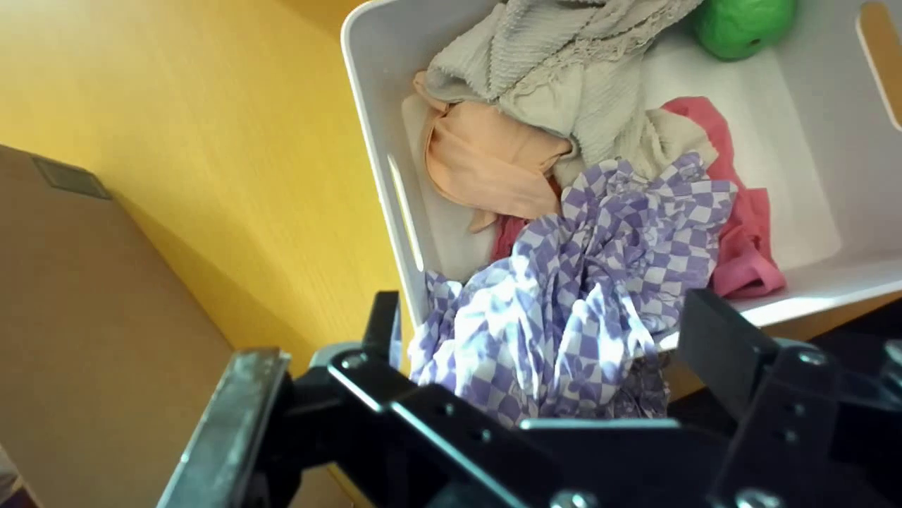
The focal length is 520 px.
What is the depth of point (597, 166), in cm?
42.5
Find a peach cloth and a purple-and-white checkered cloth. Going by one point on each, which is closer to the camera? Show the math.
Peach cloth: at (493, 154), depth ≈ 44.8 cm
Purple-and-white checkered cloth: at (533, 332), depth ≈ 32.4 cm
Comparison: 32.4 < 44.8
Closer: purple-and-white checkered cloth
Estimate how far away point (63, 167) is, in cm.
53.9
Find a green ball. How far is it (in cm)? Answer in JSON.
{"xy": [740, 25], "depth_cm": 43.7}
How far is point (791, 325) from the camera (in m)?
0.473
